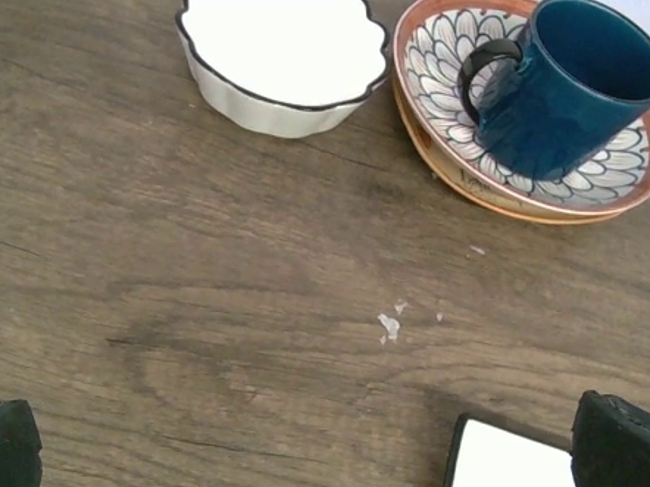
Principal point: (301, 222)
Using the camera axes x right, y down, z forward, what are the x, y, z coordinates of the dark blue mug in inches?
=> (5.8, -2.9, 12.4)
